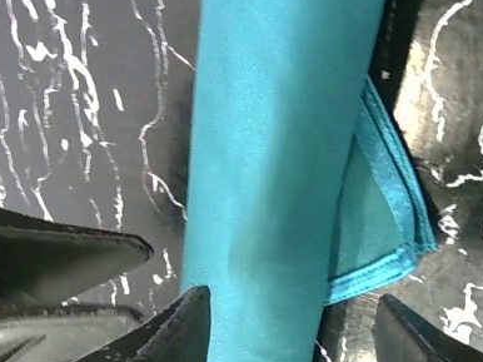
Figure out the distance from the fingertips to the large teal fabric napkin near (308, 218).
3 centimeters
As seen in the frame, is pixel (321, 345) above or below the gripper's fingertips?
below
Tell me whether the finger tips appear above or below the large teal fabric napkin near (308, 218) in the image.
below
